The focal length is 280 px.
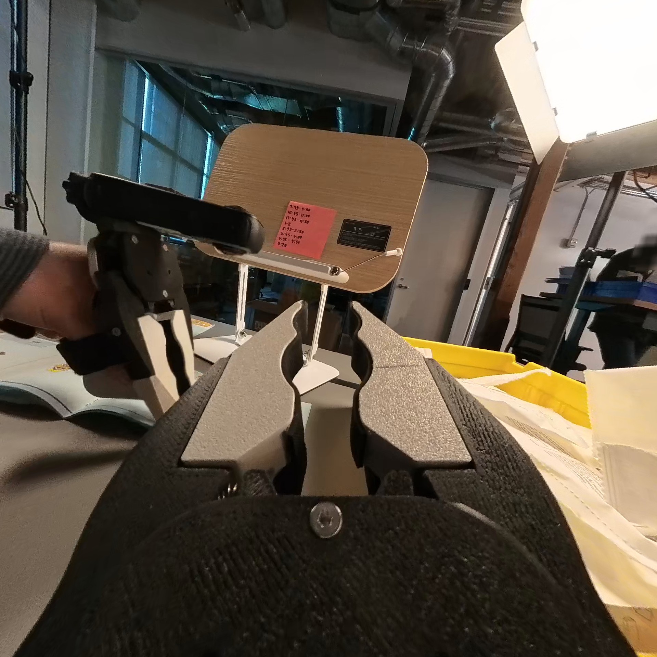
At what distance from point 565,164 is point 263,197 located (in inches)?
24.40

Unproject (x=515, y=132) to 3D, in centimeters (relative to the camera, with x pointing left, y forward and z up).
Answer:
(-172.2, 254.3, 181.0)

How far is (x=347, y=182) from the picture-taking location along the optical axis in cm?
40.5

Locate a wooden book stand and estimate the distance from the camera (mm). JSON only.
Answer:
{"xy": [320, 184], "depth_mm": 415}

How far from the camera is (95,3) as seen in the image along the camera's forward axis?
2.405 meters

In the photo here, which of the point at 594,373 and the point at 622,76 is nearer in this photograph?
the point at 594,373

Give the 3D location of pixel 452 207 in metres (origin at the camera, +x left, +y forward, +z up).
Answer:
(-1.697, 3.771, 1.660)

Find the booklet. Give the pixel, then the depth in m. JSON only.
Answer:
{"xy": [89, 405], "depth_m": 0.232}

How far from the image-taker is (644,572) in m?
0.118

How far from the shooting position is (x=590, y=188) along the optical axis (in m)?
3.994

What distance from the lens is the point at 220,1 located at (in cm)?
240.6

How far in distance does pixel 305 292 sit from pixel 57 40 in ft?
11.157

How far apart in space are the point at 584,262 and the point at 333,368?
0.528 metres

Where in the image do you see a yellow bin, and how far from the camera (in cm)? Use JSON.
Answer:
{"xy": [498, 359], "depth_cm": 36.6}

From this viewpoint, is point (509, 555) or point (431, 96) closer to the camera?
point (509, 555)

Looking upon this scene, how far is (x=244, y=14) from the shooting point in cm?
228.6

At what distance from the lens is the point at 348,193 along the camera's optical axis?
0.403m

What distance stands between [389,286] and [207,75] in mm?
3343

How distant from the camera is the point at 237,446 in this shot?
0.219 feet

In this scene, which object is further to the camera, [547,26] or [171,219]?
[547,26]
